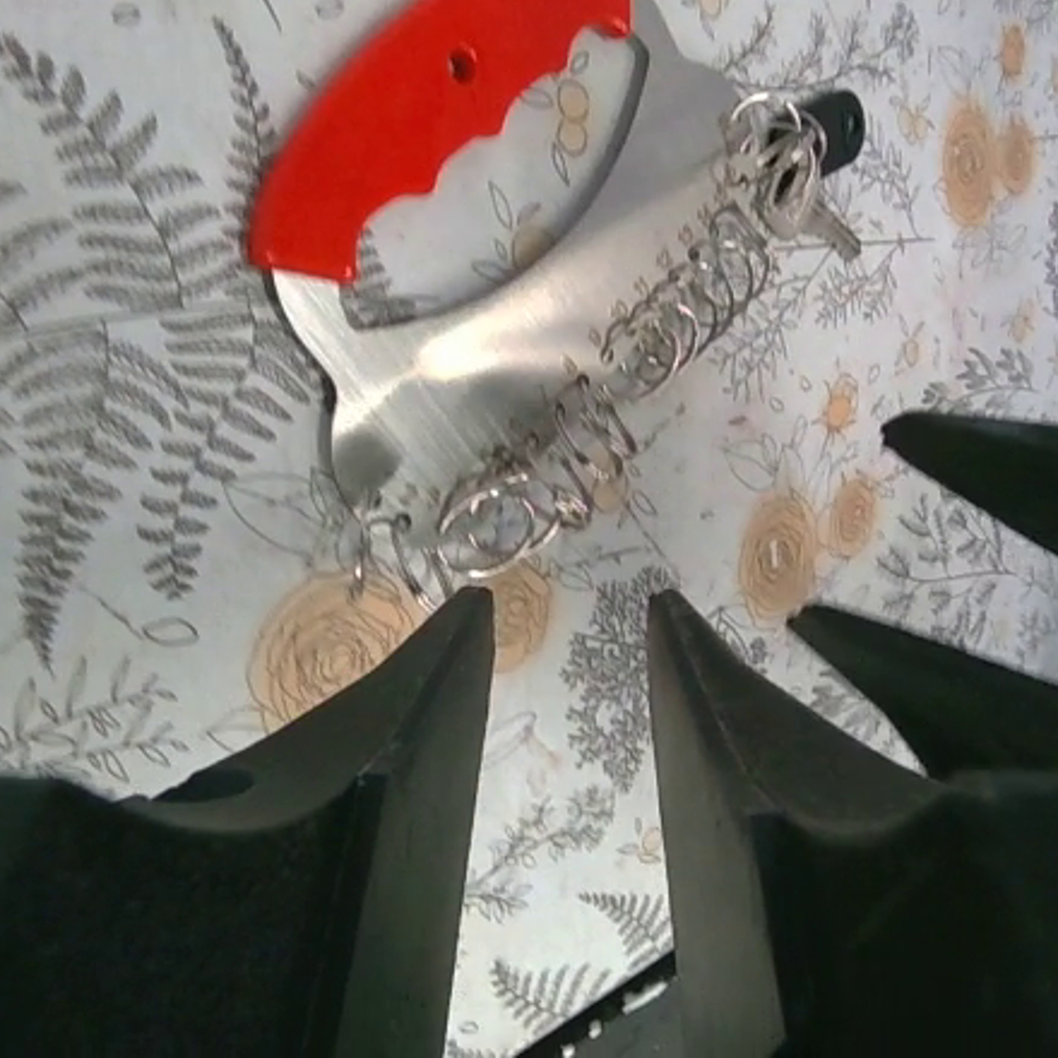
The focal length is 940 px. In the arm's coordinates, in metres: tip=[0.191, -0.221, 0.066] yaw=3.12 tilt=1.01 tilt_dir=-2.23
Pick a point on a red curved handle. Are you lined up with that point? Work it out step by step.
Red curved handle: at (434, 82)
Where the gripper would land if it went straight down: (377, 558)
Error right in the picture ≈ 0.012 m
Error up in the picture ≈ 0.093 m
Picture right, in the arm's axes = (cos(yaw), sin(yaw)) = (cos(3.12), sin(3.12)) = (-1.000, 0.022)
Picture up, in the arm's axes = (-sin(yaw), cos(yaw)) = (-0.022, -1.000)
Move = error right × picture right + error up × picture up = 0.012 × (-1.000, 0.022) + 0.093 × (-0.022, -1.000) = (-0.014, -0.093) m
Goal = tip + move = (0.191, -0.221) + (-0.014, -0.093) = (0.177, -0.314) m
Length of the move = √((-0.014)² + (-0.093)²) = 0.094 m
Lined up (within 0.02 m)? 0.094 ≥ 0.02, so no
